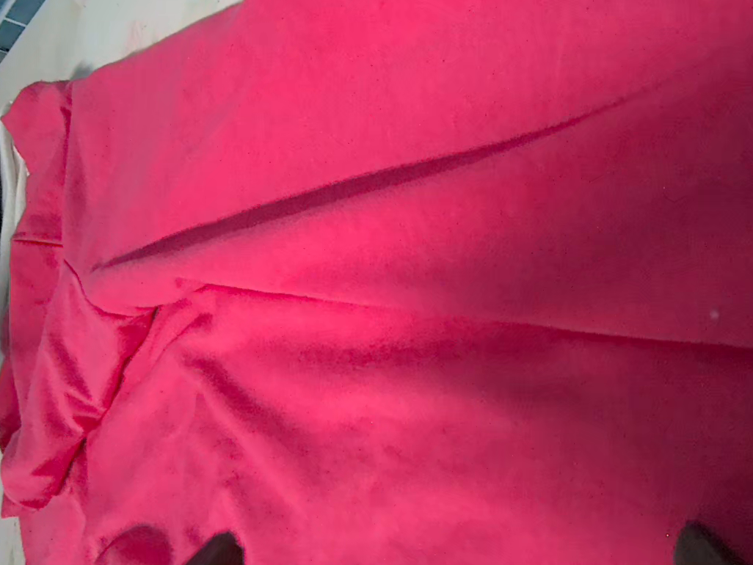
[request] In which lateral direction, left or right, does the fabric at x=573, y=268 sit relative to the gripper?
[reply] right
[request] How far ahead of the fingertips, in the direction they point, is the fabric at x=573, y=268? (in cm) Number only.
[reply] 3.6
